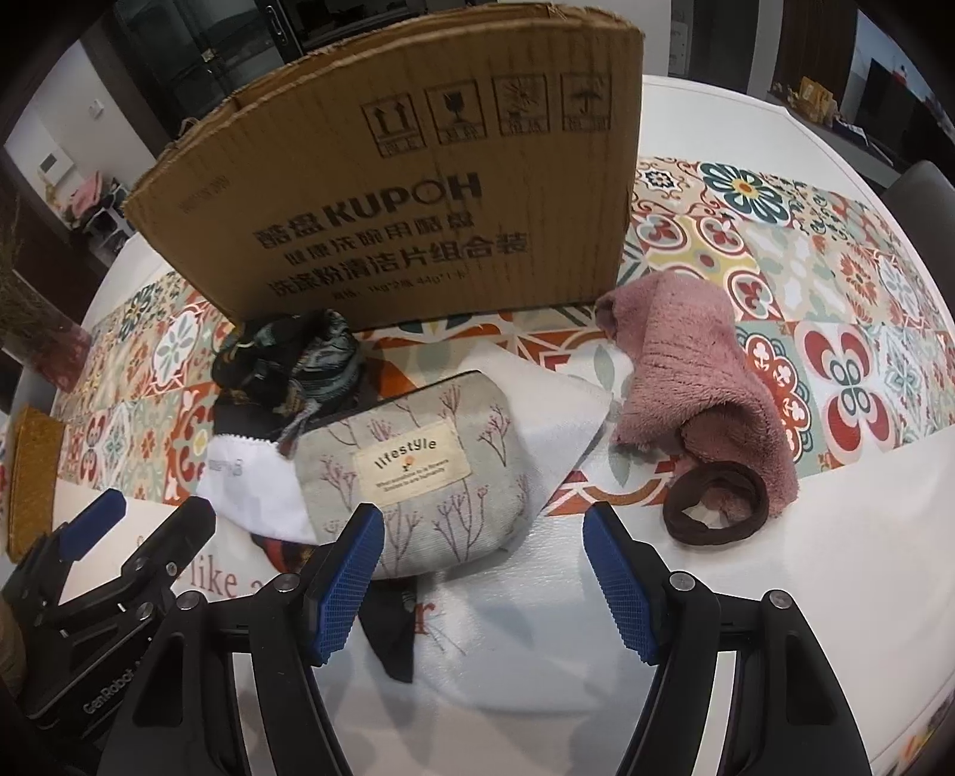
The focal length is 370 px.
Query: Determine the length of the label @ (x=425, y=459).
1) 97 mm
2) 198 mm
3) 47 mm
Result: 3)
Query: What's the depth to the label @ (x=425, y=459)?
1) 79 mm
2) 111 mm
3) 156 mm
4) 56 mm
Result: 3)
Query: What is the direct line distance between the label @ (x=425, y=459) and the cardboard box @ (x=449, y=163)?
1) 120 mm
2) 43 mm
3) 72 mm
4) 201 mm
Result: 1)
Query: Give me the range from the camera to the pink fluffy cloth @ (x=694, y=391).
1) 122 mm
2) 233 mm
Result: 1)
